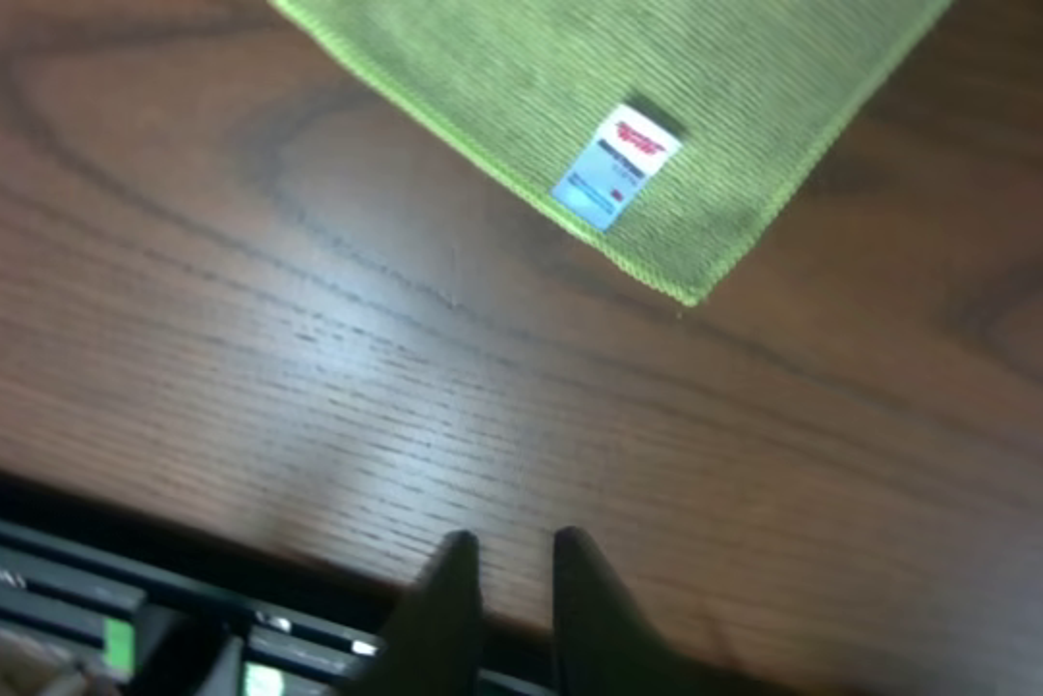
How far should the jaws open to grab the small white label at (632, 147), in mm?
21
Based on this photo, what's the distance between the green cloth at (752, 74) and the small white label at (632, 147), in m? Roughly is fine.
0.04
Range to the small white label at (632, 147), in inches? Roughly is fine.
8
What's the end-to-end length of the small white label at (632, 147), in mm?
35
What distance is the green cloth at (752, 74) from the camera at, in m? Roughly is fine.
0.18
